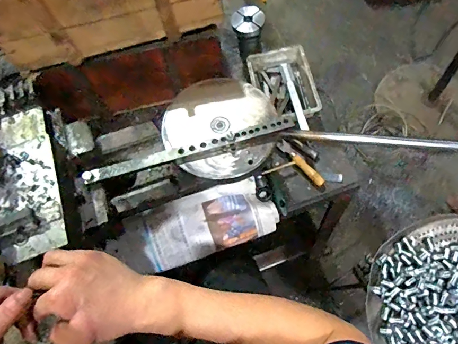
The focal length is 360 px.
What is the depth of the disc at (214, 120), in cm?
58.7
